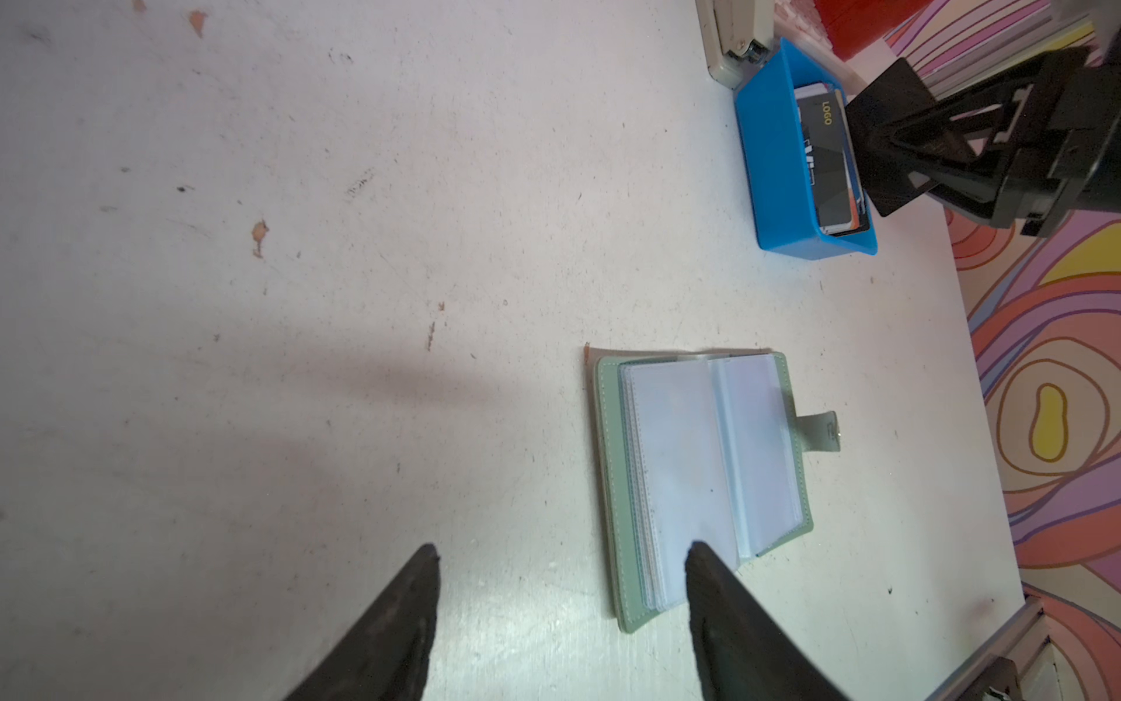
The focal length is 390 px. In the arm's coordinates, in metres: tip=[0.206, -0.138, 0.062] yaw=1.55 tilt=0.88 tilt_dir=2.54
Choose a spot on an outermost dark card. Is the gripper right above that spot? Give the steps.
Outermost dark card: pixel (828, 164)
Spot straight below the gripper: (475, 533)
Error right in the image ≈ 0.212 m
Error up in the image ≈ 0.193 m
Image right, in the arm's axes = (cos(yaw), sin(yaw)) = (cos(1.55), sin(1.55)) = (0.021, 1.000)
Image up, in the arm's axes = (-sin(yaw), cos(yaw)) = (-1.000, 0.021)
Move = error right × image right + error up × image up = 0.212 × (0.021, 1.000) + 0.193 × (-1.000, 0.021) = (-0.189, 0.216) m
Goal = tip + move = (0.206, -0.138) + (-0.189, 0.216) = (0.017, 0.078) m
Length of the move = √((-0.189)² + 0.216²) = 0.287 m
Lined up (within 0.02 m)? 0.287 ≥ 0.02, so no
